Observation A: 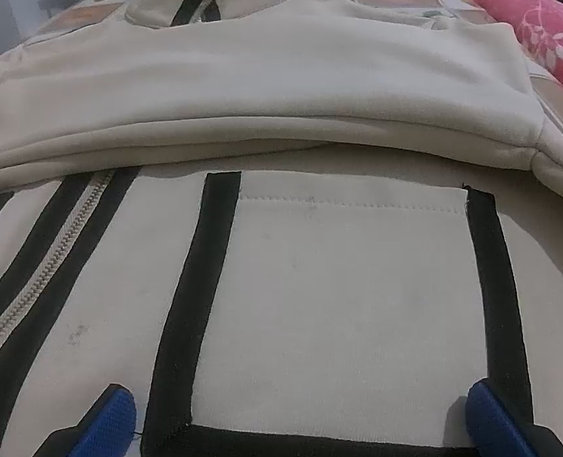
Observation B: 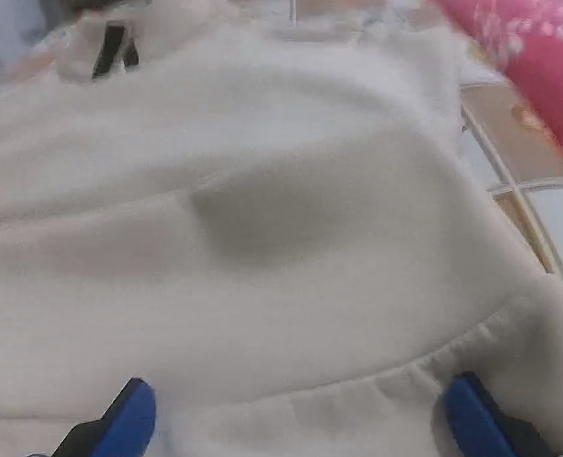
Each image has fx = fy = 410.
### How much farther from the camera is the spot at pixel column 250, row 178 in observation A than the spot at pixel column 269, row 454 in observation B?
88 millimeters.

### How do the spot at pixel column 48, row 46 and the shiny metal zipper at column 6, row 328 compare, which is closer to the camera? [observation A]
The shiny metal zipper at column 6, row 328.

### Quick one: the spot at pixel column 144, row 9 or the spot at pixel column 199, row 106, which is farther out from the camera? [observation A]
The spot at pixel column 144, row 9.

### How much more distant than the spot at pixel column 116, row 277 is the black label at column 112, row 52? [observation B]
172 millimeters.

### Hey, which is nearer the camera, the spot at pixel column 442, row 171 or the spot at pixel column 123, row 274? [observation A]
The spot at pixel column 123, row 274.

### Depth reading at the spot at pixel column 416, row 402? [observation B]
102 millimeters.

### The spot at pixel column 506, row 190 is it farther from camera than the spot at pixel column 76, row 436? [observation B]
Yep.

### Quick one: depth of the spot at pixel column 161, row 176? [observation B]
182 millimeters.

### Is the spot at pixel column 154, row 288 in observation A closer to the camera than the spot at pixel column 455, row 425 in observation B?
Nope.

